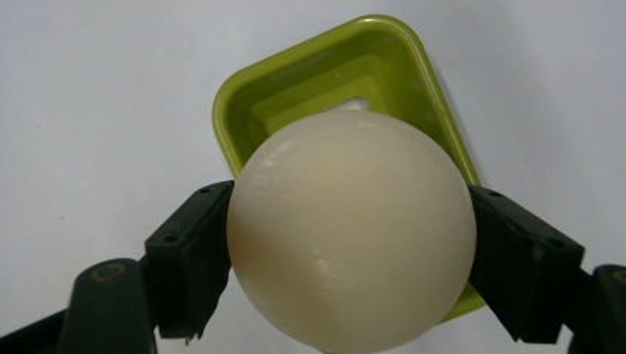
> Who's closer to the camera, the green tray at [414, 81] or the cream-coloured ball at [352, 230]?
cream-coloured ball
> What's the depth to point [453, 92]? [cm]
16.1
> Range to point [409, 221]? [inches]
3.0
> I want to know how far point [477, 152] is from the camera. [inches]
6.4
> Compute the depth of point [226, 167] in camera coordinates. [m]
0.168
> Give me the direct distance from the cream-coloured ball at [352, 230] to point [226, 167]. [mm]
108
